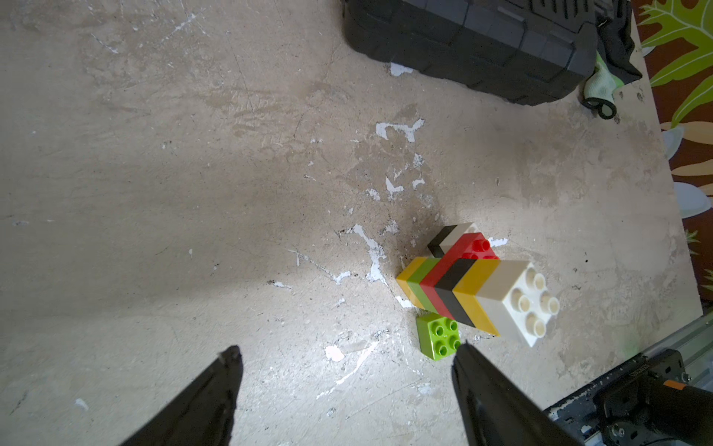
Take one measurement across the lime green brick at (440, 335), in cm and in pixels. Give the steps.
True size ≈ 3.7 cm
Opposite edges: (419, 339), (458, 332)
Apparent size = sqrt((458 - 419)^2 + (339 - 332)^2) = 40 px
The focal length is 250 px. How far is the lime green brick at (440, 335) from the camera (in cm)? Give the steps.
Distance = focal length * true size / apparent size = 250 * 3.7 / 40 = 23.1 cm
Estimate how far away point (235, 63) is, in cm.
21.2
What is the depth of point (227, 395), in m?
0.083
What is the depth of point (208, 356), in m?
0.182
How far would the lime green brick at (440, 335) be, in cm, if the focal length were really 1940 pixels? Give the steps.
Distance = focal length * true size / apparent size = 1940 * 3.7 / 40 = 179.4 cm
